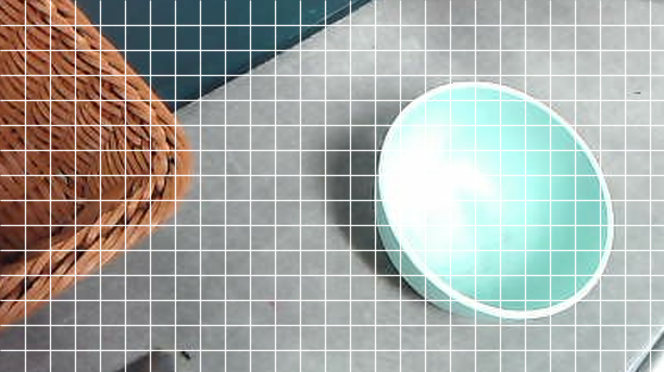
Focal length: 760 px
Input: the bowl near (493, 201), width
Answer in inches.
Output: Approx. 4.7 inches.
